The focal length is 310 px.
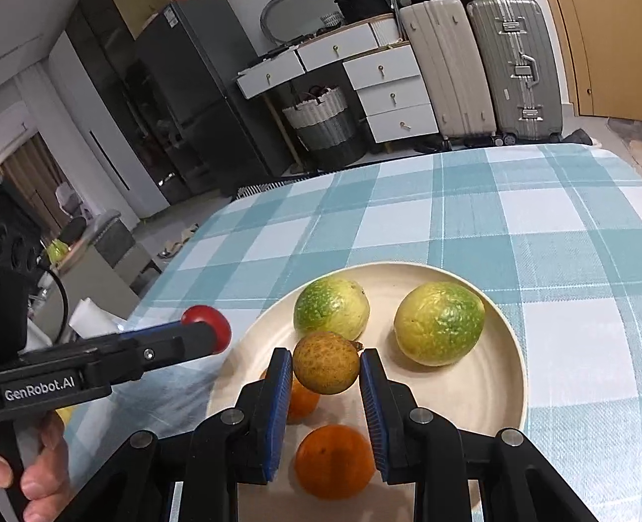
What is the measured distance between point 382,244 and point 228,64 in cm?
193.9

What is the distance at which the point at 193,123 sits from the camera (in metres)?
1.906

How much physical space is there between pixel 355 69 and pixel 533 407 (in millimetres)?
1644

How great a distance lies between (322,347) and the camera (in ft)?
0.394

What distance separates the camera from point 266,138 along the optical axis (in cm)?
191.7

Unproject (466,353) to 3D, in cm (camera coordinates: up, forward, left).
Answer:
(-5.2, 15.6, -8.4)

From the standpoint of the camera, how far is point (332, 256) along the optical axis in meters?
0.310

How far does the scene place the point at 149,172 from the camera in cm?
258.0

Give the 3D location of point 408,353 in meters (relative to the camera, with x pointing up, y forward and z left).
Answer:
(-0.052, 0.163, -0.050)

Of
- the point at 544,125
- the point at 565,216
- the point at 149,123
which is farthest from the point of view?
the point at 149,123

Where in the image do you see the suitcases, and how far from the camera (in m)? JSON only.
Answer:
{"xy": [455, 65], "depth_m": 1.130}

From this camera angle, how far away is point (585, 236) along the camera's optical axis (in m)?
0.190

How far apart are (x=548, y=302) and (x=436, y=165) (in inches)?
10.22

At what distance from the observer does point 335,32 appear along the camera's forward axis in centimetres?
123.7

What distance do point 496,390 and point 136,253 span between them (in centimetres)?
176.2

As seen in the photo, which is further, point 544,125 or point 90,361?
point 544,125

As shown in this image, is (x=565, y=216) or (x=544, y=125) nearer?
(x=565, y=216)

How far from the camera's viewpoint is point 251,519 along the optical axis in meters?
0.135
